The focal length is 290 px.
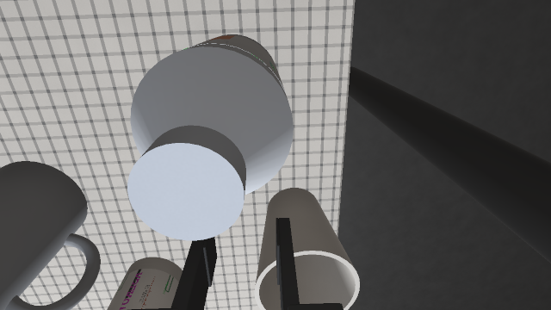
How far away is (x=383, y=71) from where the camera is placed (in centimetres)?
106.8

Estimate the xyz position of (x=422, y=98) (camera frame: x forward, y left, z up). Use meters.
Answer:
(1.117, -0.565, 0.217)

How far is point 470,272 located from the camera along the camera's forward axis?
1526 millimetres

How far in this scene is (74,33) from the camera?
0.202 metres

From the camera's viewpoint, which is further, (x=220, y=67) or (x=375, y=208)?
(x=375, y=208)

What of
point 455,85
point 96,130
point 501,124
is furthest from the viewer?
point 501,124

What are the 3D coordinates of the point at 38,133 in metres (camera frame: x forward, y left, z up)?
(0.231, 0.188, 0.017)

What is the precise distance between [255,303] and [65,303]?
185 millimetres

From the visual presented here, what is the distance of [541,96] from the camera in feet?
3.728

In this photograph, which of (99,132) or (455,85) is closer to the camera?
(99,132)

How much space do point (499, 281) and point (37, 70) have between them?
2071mm

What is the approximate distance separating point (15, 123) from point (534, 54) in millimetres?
1469

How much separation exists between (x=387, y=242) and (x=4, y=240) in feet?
4.825

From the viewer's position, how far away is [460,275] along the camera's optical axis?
5.030ft

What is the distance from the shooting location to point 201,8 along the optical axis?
0.654 ft

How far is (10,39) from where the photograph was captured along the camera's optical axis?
0.202 m

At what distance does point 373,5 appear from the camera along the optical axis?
974 millimetres
